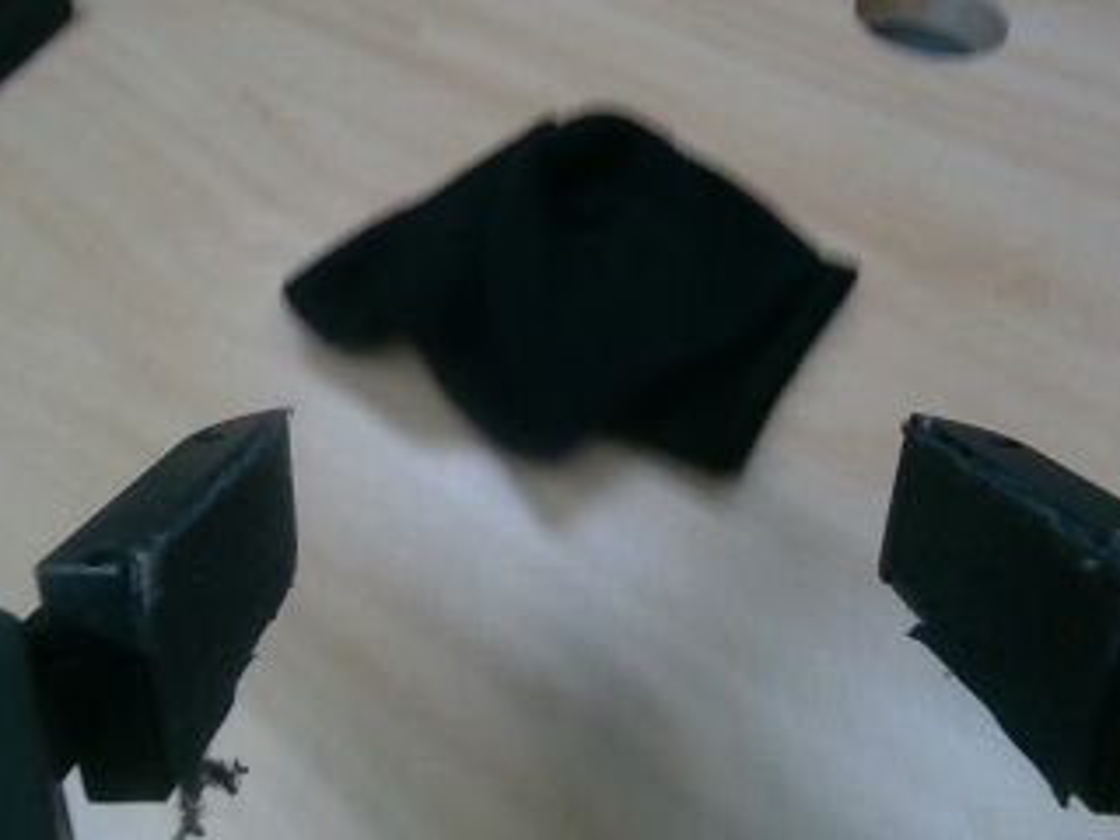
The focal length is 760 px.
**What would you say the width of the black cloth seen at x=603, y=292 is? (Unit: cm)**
My estimate is 9.6 centimetres.

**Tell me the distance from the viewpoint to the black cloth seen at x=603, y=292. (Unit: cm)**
Its depth is about 17.1 centimetres.

